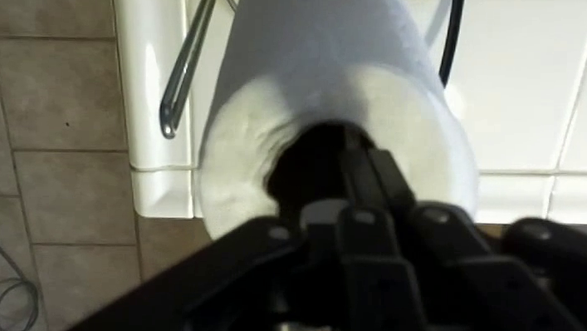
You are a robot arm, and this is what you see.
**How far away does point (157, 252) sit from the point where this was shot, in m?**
1.711 m.

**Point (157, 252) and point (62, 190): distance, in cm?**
31.3 cm.

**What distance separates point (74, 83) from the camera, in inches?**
57.0 in.

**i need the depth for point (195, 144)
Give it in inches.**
19.8 in.

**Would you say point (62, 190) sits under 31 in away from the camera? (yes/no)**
No.

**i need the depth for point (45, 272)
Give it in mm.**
1739 mm.

